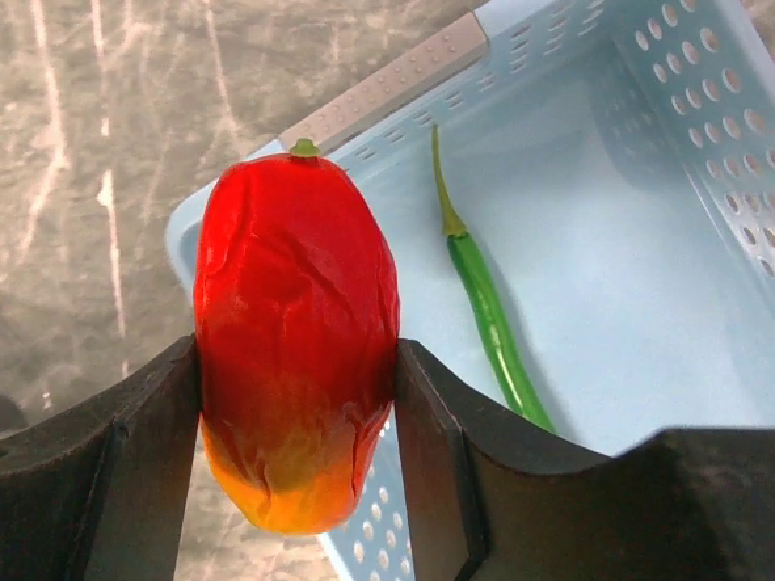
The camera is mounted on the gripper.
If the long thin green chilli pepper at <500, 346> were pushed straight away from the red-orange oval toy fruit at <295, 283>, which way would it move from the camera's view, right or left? right
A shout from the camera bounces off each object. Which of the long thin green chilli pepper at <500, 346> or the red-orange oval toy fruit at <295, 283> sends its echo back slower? the long thin green chilli pepper
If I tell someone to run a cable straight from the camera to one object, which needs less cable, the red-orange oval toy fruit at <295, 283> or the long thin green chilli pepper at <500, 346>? the red-orange oval toy fruit
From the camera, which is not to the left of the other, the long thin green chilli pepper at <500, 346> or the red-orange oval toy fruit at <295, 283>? the long thin green chilli pepper
